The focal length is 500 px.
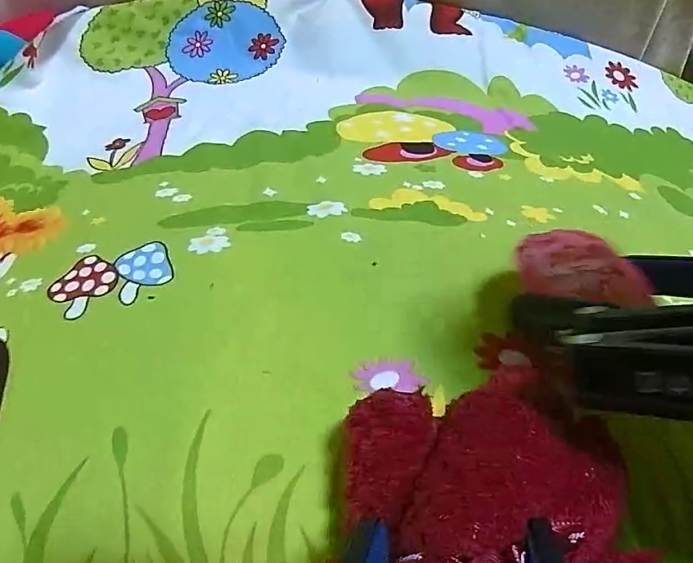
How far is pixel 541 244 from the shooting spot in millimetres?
201

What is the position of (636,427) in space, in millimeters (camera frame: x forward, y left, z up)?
(177, -119, -57)

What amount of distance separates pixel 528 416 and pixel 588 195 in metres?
0.240

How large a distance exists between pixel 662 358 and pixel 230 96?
0.363 m

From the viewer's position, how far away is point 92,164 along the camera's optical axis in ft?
0.997

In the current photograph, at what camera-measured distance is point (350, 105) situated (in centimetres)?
38.3

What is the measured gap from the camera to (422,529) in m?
0.104

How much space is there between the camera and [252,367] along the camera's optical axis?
188 mm

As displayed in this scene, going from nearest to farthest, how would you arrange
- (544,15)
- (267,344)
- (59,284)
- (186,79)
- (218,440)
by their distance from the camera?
(218,440) → (267,344) → (59,284) → (186,79) → (544,15)

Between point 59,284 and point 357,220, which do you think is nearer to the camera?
point 59,284

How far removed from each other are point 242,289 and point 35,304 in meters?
0.104

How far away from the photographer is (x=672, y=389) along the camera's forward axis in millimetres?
102

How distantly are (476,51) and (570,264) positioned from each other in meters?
0.325

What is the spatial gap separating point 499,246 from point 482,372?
8.9cm

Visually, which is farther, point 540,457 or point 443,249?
point 443,249

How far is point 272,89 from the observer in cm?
39.0

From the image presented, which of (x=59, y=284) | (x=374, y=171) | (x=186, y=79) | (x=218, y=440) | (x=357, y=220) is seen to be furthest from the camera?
(x=186, y=79)

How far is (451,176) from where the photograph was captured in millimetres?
309

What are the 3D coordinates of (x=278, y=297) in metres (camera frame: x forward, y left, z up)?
(0.216, 0.029, -0.006)

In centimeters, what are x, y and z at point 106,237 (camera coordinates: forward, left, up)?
(24.5, 12.6, 2.9)

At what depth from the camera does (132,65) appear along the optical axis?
378mm

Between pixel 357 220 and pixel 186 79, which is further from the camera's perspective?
pixel 186 79
